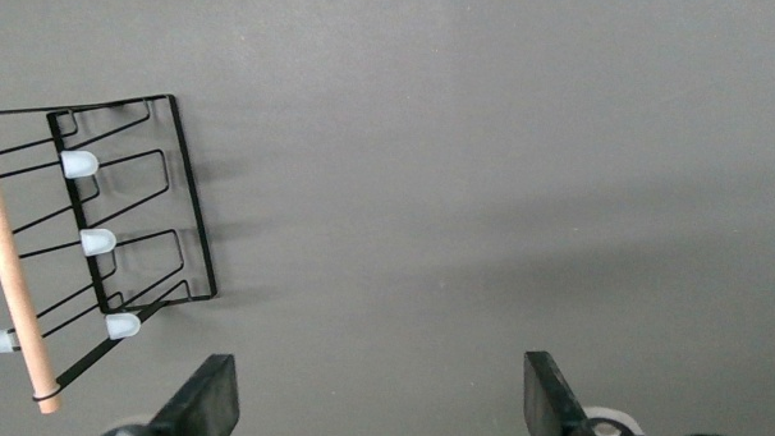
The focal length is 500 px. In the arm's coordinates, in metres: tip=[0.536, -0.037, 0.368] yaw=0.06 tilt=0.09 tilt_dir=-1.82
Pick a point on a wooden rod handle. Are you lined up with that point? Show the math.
Wooden rod handle: at (13, 279)
Going straight down, the gripper lands at: (413, 196)
Error right in the image ≈ -0.298 m
Error up in the image ≈ -0.028 m
Image right, in the arm's axes = (cos(yaw), sin(yaw)) = (cos(0.06), sin(0.06)) = (0.998, 0.060)
Image up, in the arm's axes = (-sin(yaw), cos(yaw)) = (-0.060, 0.998)
Move = error right × image right + error up × image up = -0.298 × (0.998, 0.060) + (-0.028) × (-0.060, 0.998) = (-0.296, -0.046) m
New position = tip + move = (0.536, -0.037) + (-0.296, -0.046) = (0.240, -0.083) m
Distance to move = √((-0.296)² + (-0.046)²) = 0.300 m
Lined up (within 0.02 m)? 0.300 ≥ 0.02, so no
